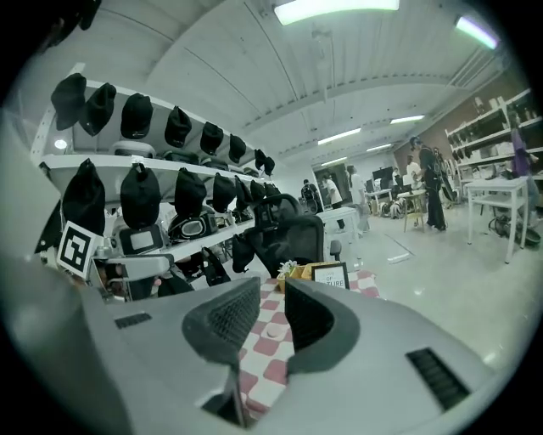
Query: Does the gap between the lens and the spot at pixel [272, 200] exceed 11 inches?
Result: yes
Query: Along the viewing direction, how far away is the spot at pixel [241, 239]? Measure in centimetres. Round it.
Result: 81 centimetres
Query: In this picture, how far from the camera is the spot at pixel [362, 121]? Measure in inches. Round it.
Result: 103 inches
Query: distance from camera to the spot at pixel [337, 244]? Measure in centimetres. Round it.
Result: 94 centimetres
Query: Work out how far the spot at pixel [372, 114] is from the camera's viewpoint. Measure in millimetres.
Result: 2273 millimetres
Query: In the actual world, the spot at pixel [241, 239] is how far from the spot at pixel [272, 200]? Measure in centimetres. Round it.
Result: 34 centimetres
